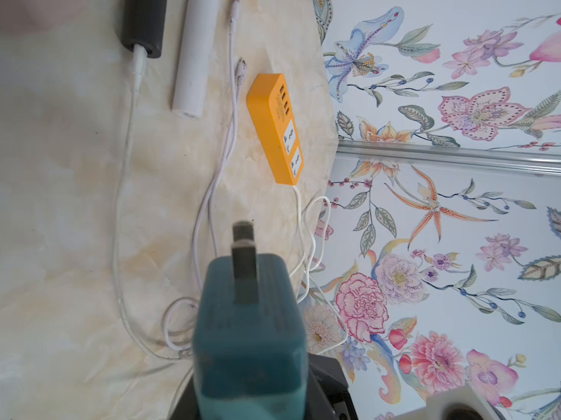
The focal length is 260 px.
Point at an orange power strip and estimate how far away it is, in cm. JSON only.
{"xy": [268, 99], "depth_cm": 29.0}
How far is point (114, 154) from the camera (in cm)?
17.9
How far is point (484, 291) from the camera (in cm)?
59.8
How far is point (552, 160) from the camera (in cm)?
59.3
